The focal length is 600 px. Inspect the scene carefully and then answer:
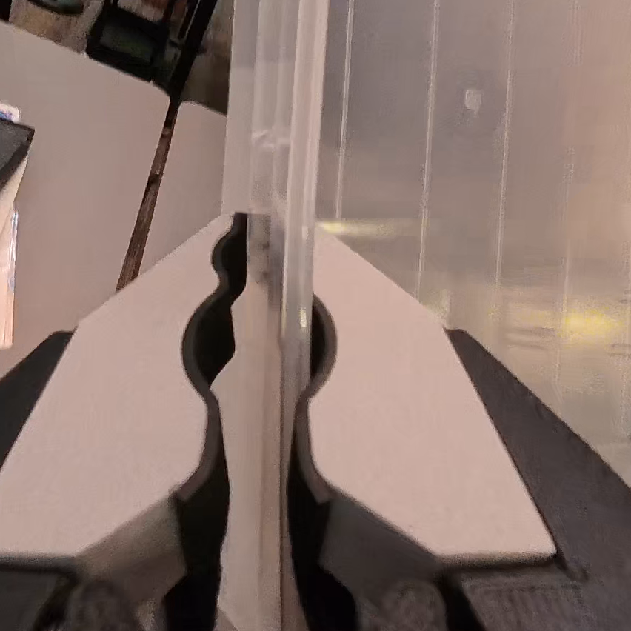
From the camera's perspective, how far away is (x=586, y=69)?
0.242 metres

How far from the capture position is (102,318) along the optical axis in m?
0.094

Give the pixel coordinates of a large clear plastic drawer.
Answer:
(549, 27)

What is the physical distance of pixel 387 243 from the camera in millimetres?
209

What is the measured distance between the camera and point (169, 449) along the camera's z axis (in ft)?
0.245
